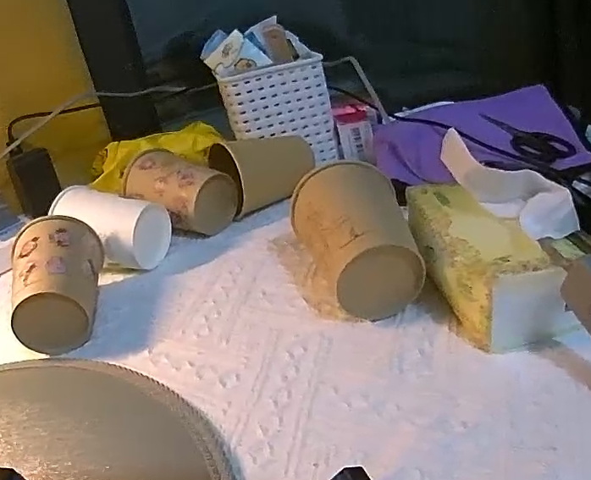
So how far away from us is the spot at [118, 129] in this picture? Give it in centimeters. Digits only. 55.1
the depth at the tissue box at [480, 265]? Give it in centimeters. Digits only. 26.2
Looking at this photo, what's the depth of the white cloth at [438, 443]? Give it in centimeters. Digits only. 21.4
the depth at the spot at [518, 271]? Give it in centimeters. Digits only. 24.4
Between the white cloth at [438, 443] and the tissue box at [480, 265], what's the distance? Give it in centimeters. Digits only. 9.5
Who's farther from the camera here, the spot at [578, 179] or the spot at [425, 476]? spot at [578, 179]
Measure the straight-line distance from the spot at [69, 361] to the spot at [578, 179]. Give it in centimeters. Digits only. 40.6
